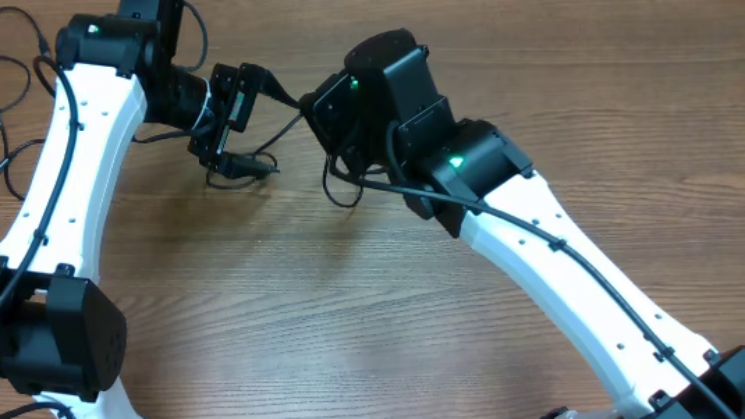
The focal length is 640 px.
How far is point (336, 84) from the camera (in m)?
0.612
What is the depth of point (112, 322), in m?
0.490
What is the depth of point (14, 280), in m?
0.462
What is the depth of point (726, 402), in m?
0.442
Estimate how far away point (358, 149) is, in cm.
60.2
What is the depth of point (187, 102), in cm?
62.6
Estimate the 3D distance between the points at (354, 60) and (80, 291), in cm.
27.7
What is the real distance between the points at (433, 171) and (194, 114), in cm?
26.4
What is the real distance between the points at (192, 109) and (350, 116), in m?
0.156
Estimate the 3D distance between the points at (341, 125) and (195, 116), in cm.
14.7
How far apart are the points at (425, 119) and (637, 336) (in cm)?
22.1
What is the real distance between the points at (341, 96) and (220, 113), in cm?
12.5
